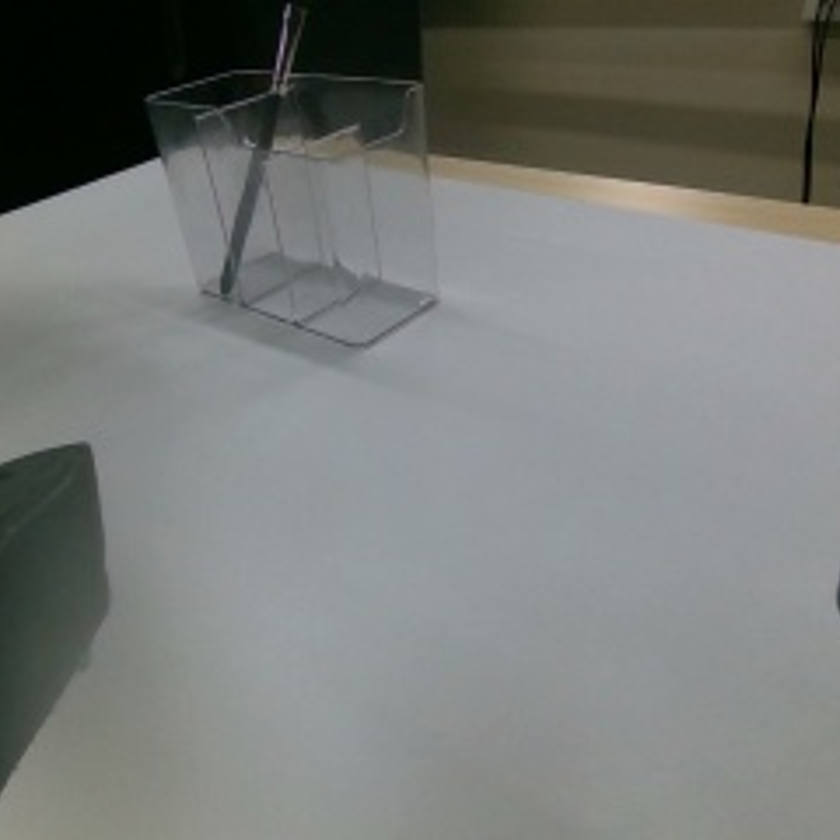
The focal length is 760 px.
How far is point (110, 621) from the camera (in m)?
0.22
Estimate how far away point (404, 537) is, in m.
0.24
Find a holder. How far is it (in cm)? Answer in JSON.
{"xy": [334, 246], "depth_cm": 31.4}
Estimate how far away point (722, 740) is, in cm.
17.2
